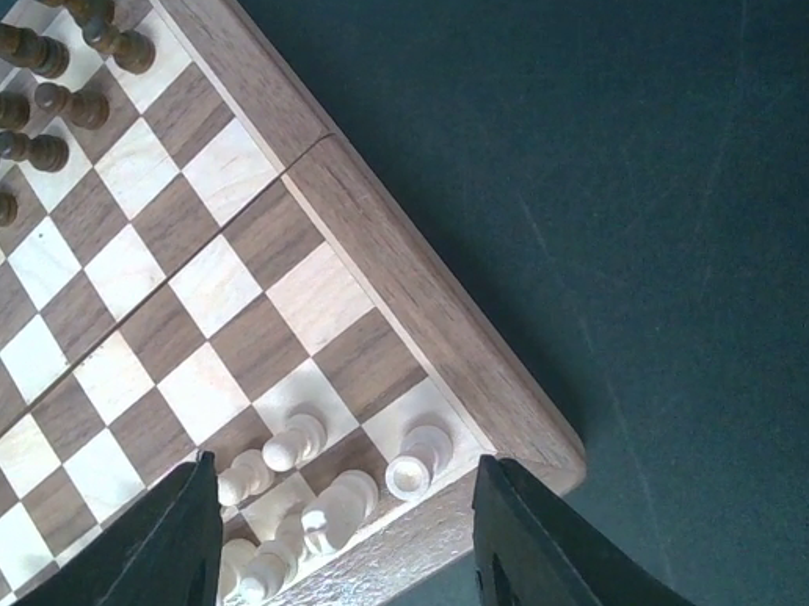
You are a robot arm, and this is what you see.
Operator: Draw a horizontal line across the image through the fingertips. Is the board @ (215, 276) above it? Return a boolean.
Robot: true
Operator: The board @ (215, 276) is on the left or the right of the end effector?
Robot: left
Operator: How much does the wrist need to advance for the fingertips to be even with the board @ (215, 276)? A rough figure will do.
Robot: 14 centimeters
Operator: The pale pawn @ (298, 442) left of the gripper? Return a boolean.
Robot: true
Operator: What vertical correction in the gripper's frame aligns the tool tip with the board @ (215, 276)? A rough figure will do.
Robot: down: 3 centimeters
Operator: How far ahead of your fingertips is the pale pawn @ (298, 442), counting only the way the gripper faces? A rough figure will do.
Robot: 9 centimeters
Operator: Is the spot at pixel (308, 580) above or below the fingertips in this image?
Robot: below
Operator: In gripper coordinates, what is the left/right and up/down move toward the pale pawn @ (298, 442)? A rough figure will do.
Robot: left: 1 centimeter, down: 7 centimeters
